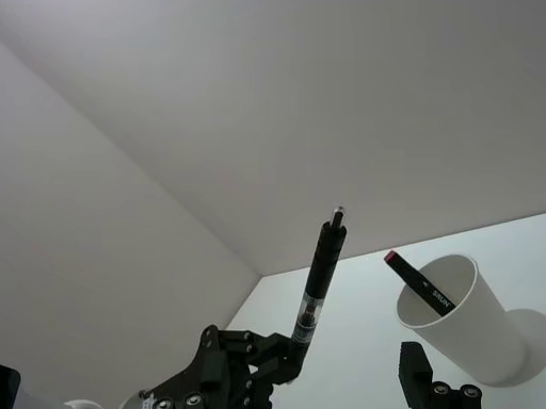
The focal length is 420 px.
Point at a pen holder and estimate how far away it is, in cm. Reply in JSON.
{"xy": [478, 337], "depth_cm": 36.6}
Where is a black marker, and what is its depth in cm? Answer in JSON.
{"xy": [416, 280], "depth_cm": 41.5}
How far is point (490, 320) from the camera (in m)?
0.367
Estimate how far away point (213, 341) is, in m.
0.296
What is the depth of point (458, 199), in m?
0.596
